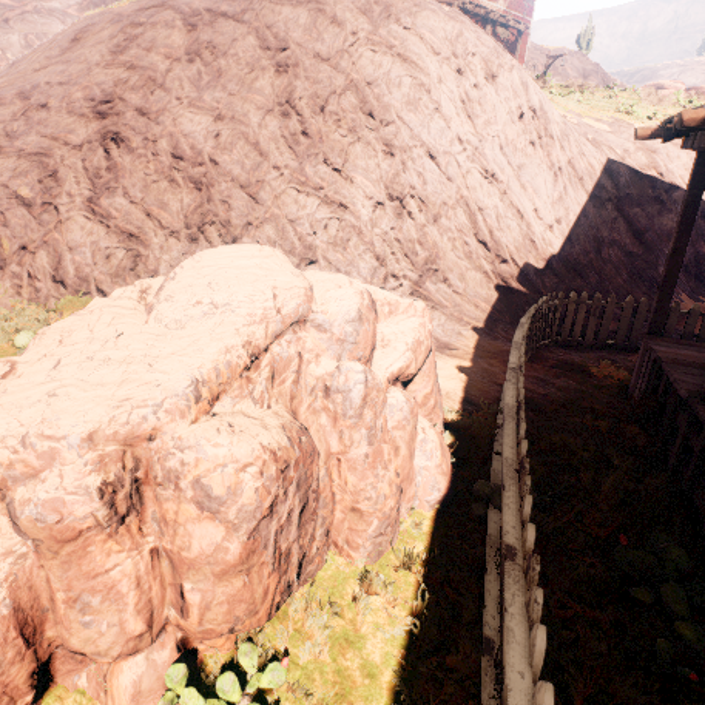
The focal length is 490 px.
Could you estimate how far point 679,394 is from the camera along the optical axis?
5522 millimetres

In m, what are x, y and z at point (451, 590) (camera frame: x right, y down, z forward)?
(0.67, 1.66, 3.74)

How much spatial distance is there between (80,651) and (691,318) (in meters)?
10.0

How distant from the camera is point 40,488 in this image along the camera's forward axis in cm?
241

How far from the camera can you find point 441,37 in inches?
469

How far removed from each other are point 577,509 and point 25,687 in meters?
4.37

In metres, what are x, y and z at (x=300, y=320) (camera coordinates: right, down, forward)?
(-0.43, -0.27, 3.90)

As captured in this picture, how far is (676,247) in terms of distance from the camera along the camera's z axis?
692 centimetres

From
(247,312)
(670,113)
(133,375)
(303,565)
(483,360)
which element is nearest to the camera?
(133,375)

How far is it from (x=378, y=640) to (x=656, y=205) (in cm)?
1425

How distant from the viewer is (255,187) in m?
10.1

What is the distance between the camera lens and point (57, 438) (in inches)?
97.7

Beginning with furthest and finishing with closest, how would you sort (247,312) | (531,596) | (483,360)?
(483,360) > (247,312) > (531,596)

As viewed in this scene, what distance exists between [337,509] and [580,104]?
16833 millimetres

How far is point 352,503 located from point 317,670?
3.53ft

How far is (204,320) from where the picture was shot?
3.52 meters

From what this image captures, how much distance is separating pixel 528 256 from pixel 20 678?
11.1 meters

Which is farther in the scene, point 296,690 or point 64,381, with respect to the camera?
point 296,690

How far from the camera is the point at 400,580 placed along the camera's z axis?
12.9 ft

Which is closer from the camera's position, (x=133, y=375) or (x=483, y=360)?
(x=133, y=375)

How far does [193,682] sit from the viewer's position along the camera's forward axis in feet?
9.64

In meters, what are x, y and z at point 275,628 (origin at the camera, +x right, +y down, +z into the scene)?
(-0.53, 1.82, 3.41)

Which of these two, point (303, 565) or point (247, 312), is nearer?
point (303, 565)
